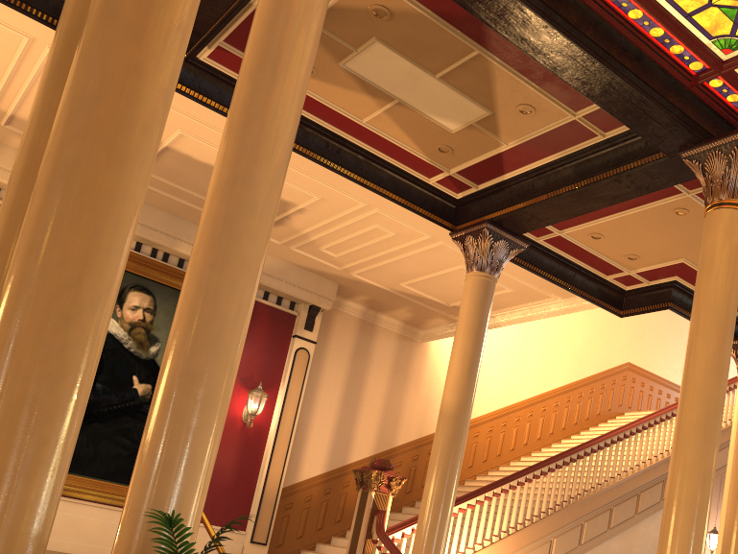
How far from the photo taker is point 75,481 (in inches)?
444

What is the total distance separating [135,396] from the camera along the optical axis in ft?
39.2

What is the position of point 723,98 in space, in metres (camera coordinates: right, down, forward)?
(2.84, -1.44, 6.84)

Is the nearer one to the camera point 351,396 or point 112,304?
point 112,304

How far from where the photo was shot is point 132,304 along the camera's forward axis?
40.0 feet

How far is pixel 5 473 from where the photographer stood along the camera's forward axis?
2725 millimetres

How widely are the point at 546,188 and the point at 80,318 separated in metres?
6.31

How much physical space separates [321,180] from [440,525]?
170 inches

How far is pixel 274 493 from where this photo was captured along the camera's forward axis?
41.5 feet

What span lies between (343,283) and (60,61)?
31.7ft

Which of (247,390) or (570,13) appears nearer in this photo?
(570,13)

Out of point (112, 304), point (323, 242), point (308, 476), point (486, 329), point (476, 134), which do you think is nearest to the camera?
point (112, 304)

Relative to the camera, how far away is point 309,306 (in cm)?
1357

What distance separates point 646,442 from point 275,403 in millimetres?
5794

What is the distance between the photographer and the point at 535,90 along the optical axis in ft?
24.1

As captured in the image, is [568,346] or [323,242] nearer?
[323,242]

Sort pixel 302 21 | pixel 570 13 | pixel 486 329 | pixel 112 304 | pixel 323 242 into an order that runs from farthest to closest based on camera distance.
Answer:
pixel 323 242
pixel 486 329
pixel 570 13
pixel 302 21
pixel 112 304

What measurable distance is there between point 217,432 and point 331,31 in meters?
4.33

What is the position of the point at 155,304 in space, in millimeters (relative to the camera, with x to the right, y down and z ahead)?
(-2998, 432, 12361)

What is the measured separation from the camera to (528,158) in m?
8.47

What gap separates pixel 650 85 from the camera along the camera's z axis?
6588 millimetres

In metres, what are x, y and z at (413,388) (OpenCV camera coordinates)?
(0.79, 1.96, 14.78)

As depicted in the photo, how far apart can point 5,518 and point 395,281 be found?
10.4 meters
